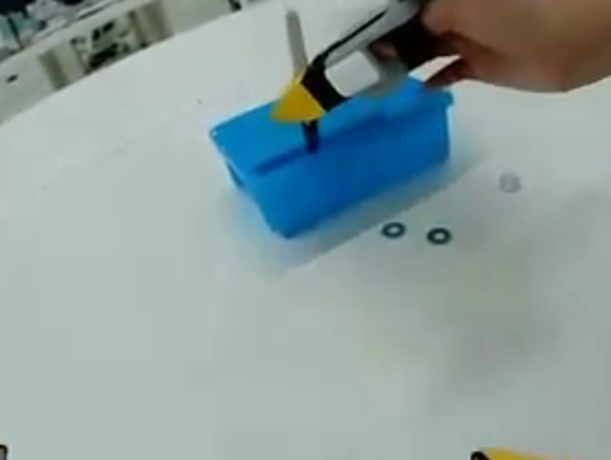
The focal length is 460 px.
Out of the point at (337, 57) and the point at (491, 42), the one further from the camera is the point at (337, 57).
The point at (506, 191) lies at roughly 30.2 cm from the camera.
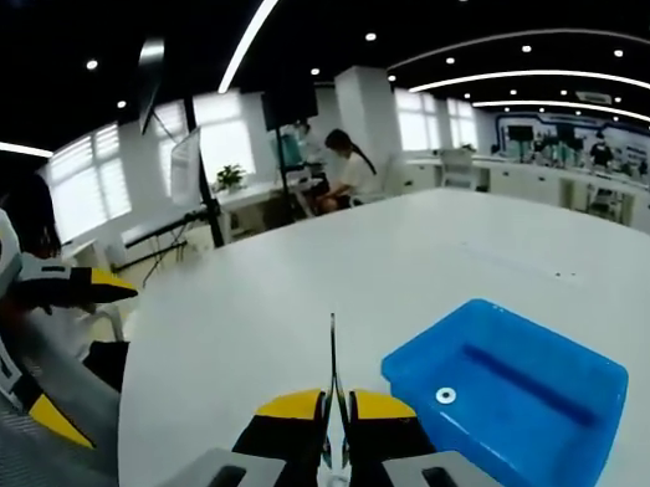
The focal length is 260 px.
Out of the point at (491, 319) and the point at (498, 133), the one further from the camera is the point at (498, 133).
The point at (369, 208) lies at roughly 84.5 cm from the camera.
